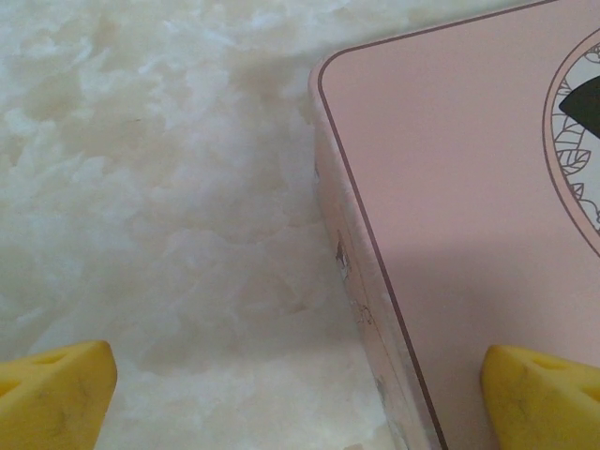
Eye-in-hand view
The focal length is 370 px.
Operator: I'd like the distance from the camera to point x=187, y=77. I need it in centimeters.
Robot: Point x=187, y=77 has a depth from the camera of 23.2 cm.
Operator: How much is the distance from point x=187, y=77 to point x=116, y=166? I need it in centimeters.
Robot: The distance from point x=187, y=77 to point x=116, y=166 is 7.2 cm.
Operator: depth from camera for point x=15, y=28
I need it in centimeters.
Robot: The distance between the lens and point x=15, y=28 is 25.1 cm.
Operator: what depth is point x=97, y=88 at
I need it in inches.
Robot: Point x=97, y=88 sits 9.2 in from the camera.
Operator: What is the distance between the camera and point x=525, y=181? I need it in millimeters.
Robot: The distance from the camera to point x=525, y=181 is 109 mm.
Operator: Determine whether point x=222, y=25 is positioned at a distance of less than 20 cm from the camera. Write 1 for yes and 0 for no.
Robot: 0
